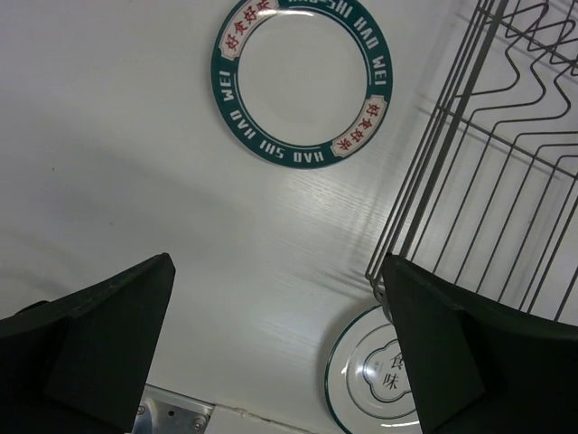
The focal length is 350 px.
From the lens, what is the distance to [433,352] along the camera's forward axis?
3.83 inches

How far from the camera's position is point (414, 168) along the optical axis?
38.6cm

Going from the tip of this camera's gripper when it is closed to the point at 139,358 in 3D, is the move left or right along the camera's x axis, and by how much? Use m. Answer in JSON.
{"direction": "left", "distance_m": 0.043}

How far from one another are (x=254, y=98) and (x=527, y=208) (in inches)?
13.34

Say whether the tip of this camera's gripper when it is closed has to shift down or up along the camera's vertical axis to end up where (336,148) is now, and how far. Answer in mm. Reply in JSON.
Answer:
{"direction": "up", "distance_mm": 88}

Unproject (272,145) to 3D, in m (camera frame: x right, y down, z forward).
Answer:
(-0.020, -0.072, 0.351)

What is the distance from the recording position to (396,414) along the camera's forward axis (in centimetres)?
41.5

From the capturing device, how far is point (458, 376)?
8.3 cm

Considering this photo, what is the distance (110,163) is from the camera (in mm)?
337

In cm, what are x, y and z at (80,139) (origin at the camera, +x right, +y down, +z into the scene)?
(-20.0, -7.3, 33.1)

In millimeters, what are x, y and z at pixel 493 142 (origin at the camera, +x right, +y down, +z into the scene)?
(227, -85, 396)

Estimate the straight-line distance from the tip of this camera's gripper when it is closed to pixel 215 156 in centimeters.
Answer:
22.8

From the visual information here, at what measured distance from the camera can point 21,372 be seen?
0.066 metres

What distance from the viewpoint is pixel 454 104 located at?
38.3 centimetres

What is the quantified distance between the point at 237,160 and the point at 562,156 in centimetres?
37.5

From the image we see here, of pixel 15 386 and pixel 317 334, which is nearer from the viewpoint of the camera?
pixel 15 386

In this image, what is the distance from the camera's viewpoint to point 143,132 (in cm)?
33.9

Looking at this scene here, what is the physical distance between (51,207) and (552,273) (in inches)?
22.09

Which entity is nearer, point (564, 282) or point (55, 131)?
point (55, 131)

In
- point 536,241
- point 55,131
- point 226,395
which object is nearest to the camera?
point 55,131

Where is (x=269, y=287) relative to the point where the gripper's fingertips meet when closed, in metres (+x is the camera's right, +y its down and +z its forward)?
(-0.017, 0.056, 0.226)

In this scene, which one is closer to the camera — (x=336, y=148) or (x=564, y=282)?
(x=336, y=148)

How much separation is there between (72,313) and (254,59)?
1.037ft

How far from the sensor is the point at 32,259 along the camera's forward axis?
33.5 cm

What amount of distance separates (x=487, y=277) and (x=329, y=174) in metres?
0.227

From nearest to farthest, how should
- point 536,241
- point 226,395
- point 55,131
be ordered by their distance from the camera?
point 55,131
point 226,395
point 536,241

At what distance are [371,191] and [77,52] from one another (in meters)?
0.315
